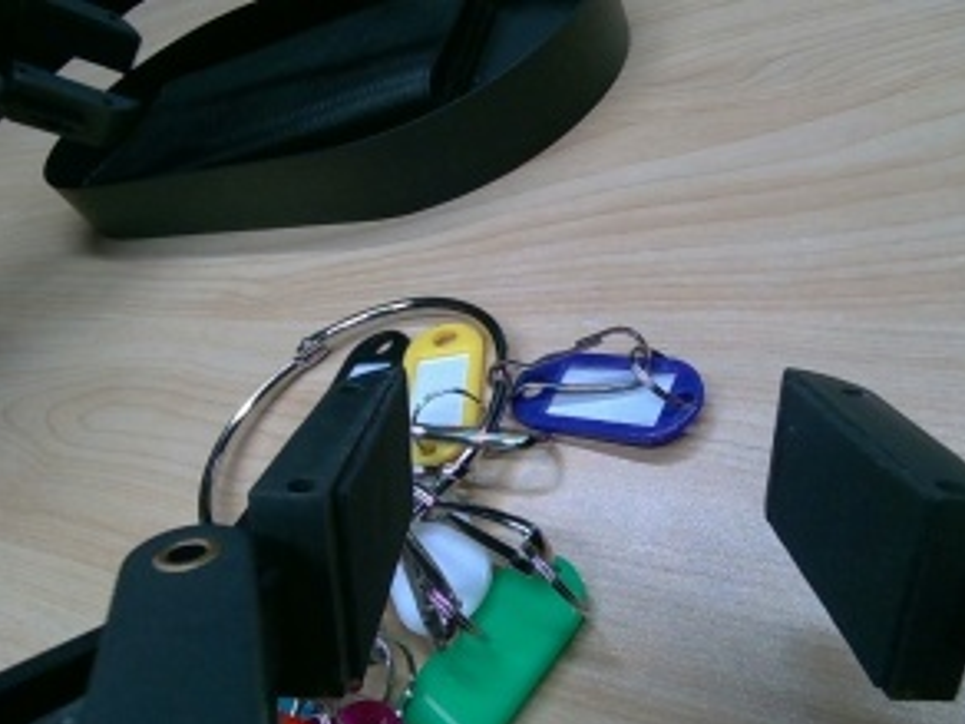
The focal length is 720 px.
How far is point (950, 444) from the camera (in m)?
0.13
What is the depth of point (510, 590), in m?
0.14
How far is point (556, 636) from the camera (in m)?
0.13
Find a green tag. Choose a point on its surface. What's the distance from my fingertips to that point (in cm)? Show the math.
Where the fingertips would meet: pixel (591, 438), depth ≈ 11.2 cm
Green tag: pixel (474, 685), depth ≈ 12.8 cm
Ahead = object depth - fingertip depth = 12.8 - 11.2 = 1.6 cm
Right of the fingertips ≈ -2.0 cm
Down from the fingertips ≈ 4.5 cm
Distance = √(ahead² + right² + down²) = √(1.6² + (-2.0)² + 4.5²) = 5.2 cm
